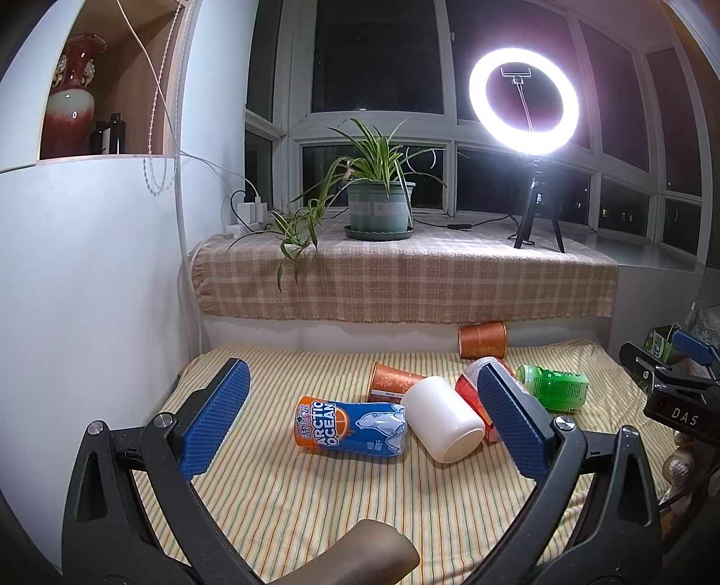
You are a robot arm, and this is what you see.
After applying np.flipud to the image, which would appear lower, the plant or the white plastic cup? Answer in JSON. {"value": "the plant"}
Would `dist(the plant) > dist(the white plastic cup)` evaluate to true, with dist measured from the camera? Answer in JSON. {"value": "yes"}
